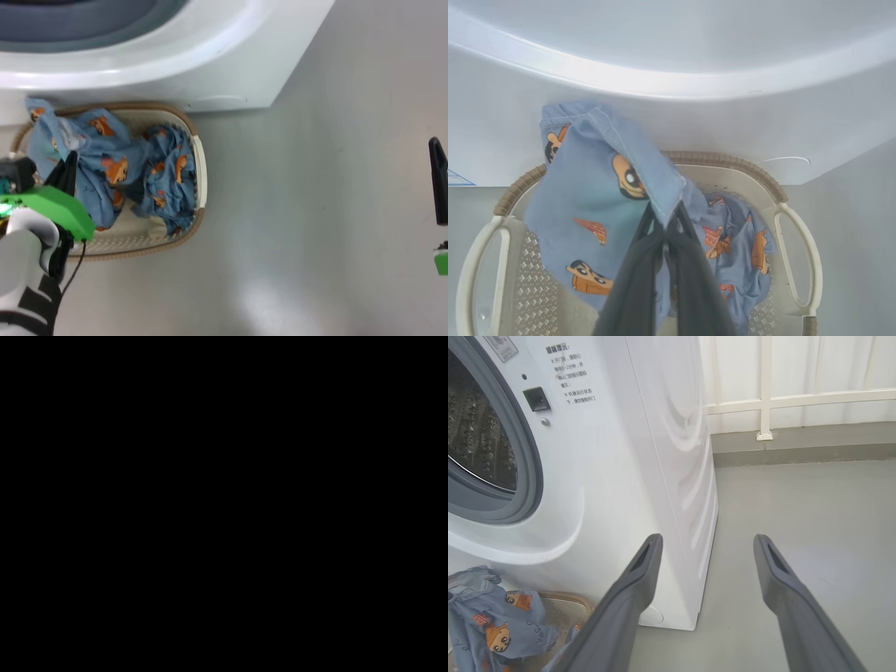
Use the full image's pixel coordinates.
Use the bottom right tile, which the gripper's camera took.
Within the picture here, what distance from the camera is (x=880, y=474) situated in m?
0.732

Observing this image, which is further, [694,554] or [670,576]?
[694,554]

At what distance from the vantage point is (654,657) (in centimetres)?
45.0

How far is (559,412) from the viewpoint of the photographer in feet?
0.801

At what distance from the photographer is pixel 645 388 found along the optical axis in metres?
0.258

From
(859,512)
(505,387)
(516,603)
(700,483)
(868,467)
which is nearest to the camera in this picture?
(505,387)

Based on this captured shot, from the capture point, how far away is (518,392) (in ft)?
0.816

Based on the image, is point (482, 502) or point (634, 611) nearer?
point (634, 611)

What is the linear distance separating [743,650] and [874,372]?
1071 millimetres

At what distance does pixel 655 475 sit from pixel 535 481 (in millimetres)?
164

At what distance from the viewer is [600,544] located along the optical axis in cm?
34.2

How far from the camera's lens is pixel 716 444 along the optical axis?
3.471 feet

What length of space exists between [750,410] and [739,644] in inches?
34.16

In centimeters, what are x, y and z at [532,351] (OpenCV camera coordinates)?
(-11.8, -12.9, 20.3)

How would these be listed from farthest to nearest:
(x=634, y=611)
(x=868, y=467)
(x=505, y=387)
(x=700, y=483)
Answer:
(x=868, y=467) > (x=700, y=483) > (x=505, y=387) > (x=634, y=611)

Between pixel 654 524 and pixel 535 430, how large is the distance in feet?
0.555

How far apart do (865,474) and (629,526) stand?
2.897 feet

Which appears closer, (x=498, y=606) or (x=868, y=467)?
(x=498, y=606)

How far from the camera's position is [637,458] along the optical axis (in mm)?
246

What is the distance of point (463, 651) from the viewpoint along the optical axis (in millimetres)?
356

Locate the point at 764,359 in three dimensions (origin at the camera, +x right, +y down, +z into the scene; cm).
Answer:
(35.2, -55.2, 83.5)

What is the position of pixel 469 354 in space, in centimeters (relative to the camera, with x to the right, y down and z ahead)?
(-19.6, -14.5, 23.3)

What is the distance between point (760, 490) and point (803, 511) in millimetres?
184
